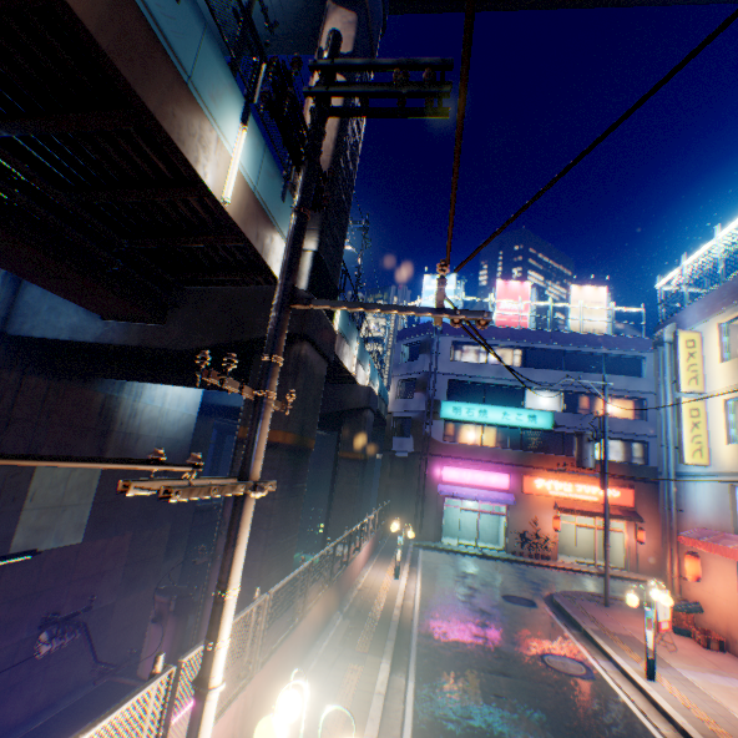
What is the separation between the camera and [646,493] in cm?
2576

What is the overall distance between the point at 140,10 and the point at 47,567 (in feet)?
58.7

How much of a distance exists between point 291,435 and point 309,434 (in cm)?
176

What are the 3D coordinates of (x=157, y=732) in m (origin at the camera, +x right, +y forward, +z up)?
(-2.05, 3.95, -3.55)

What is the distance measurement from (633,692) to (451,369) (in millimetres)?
21392

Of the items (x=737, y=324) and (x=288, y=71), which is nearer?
(x=288, y=71)

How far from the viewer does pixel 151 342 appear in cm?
1208

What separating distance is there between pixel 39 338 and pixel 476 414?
24.3 metres

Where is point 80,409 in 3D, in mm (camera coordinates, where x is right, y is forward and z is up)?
(-11249, 15899, -1595)

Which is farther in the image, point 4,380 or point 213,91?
point 4,380

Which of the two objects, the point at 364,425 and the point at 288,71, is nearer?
the point at 288,71

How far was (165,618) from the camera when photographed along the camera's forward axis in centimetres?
885

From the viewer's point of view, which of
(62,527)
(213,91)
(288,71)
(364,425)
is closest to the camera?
(288,71)

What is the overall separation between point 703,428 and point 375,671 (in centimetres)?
1463

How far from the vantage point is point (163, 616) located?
8.86 m

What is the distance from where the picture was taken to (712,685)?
1029cm

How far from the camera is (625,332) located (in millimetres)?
64522

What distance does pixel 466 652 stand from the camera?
11.0m

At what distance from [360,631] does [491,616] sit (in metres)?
5.80

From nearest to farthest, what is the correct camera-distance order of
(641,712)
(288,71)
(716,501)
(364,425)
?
(288,71) < (641,712) < (716,501) < (364,425)

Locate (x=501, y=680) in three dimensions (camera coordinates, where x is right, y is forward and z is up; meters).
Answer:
(3.27, 9.70, -7.64)

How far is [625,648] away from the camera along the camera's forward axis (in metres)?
12.0

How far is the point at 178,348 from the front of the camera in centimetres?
1189
